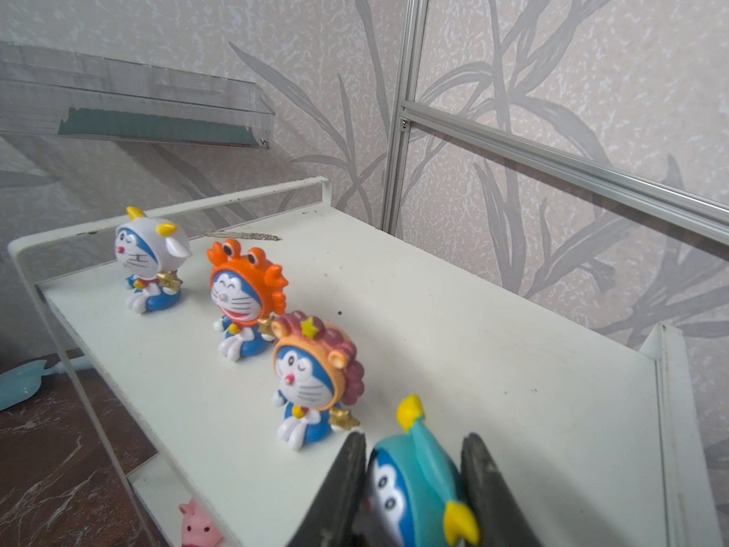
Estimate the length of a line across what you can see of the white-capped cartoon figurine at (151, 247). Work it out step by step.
Actual size ≈ 4.5 cm
Edge pixels: (145, 214), (164, 308)
Size in pixels = √((164 − 145)² + (308 − 214)²) = 96 px
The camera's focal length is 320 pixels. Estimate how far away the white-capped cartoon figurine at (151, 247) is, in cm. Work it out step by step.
Distance from the camera = focal length × actual size / size in pixels = 320 × 4.5 / 96 = 15.0 cm
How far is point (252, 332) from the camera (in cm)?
14.8
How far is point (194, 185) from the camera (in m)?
0.58
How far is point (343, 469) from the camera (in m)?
0.08
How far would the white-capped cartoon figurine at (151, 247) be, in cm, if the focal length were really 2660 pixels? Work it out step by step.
Distance from the camera = focal length × actual size / size in pixels = 2660 × 4.5 / 96 = 124.7 cm
